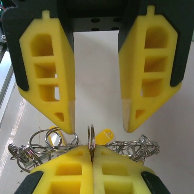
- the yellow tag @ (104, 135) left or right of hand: right
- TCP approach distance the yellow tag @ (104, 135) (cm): 15.0
